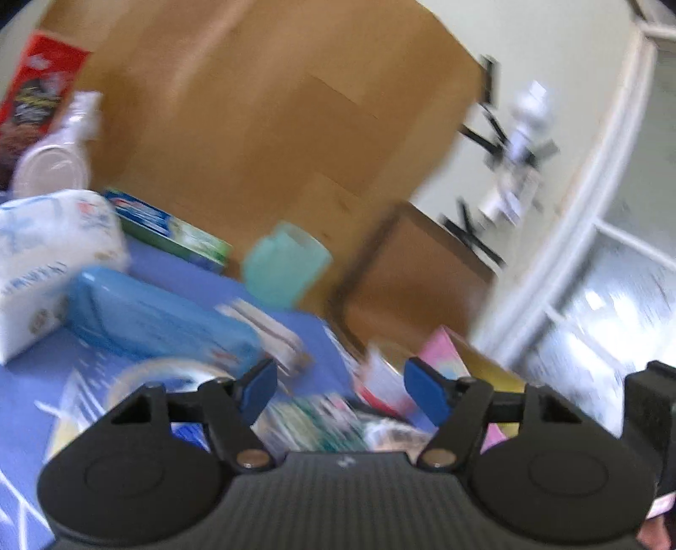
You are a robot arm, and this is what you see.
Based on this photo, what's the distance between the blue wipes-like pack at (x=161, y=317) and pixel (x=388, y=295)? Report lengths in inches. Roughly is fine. Estimated: 17in.
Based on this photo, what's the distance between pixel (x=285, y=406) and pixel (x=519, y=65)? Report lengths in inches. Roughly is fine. Estimated: 29in.
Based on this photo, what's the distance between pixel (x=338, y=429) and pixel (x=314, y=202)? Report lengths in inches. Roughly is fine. Estimated: 14in.
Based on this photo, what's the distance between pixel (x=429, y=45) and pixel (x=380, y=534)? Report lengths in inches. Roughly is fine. Estimated: 23in.
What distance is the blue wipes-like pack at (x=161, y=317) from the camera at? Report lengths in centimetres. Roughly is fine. The blue wipes-like pack at (x=161, y=317) sits about 19cm away.
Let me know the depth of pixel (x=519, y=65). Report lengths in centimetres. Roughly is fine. Close to 47cm.
